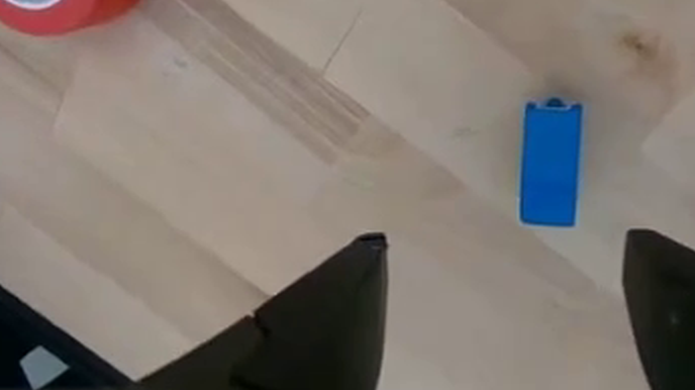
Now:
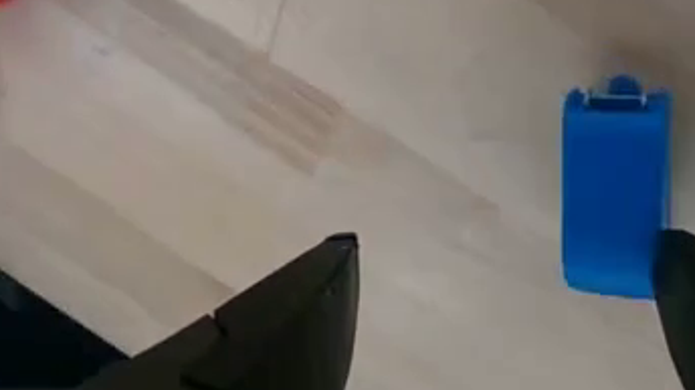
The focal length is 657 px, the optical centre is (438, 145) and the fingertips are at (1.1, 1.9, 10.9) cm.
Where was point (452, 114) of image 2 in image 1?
[444, 119]
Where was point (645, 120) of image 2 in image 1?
[570, 118]
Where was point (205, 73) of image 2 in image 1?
[264, 83]
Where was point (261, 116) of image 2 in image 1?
[302, 117]
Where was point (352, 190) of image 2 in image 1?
[363, 176]
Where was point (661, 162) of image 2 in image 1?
[578, 147]
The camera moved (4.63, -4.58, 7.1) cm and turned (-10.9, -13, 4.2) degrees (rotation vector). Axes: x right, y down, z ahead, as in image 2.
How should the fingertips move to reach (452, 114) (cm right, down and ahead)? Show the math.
In image 1: (444, 119)
Lens distortion: small
With the camera's turn undone = (444, 119) rotated by (10.9, 13, -4.2) degrees = (592, -18)
Shift in x = 592 − 452 = 140 px
Pixels from centre = 592 − 438 = 154 px
Depth = (focal length × move right − pixels from centre × move ahead) / shift = (657 × 4.63 − 154 × 7.1) / 140 = (3041.91 − 1093.4) / 140 = 1948.51 / 140 = 13.9 cm
Right of the camera = (x − centre x) × depth / focal length = (452 − 438) × 13.9 / 657 = 0.3 cm
Down from the camera = (y − centre y) × depth / focal length = (114 − 145) × 13.9 / 657 = -0.7 cm
From the fingertips = (right, down, depth) − fingertips = (0.3, -0.7, 13.9) − (1.1, 1.9, 10.9) = (-0.8, -2.6, 3.0) cm
Between the fingers? no
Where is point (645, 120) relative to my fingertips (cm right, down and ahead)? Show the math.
In image 1: (570, 118)
Lens distortion: small
With the camera's turn undone = (570, 118) rotated by (10.9, 13, -4.2) degrees = (735, -34)
Shift in y = -34 − 120 = -154 px
Pixels from centre = -34 − 145 = -179 px
Depth = (focal length × move down − pixels from centre × move ahead) / shift = (657 × (-4.58) − (-179) × 7.1) / (-154) = (-3009.06 − (-1270.9)) / (-154) = -1738.16 / (-154) = 11.3 cm
Right of the camera = (x − centre x) × depth / focal length = (645 − 438) × 11.3 / 657 = 3.6 cm
Down from the camera = (y − centre y) × depth / focal length = (120 − 145) × 11.3 / 657 = -0.4 cm
From the fingertips = (right, down, depth) − fingertips = (3.6, -0.4, 11.3) − (1.1, 1.9, 10.9) = (2.5, -2.3, 0.4) cm
Between the fingers? no
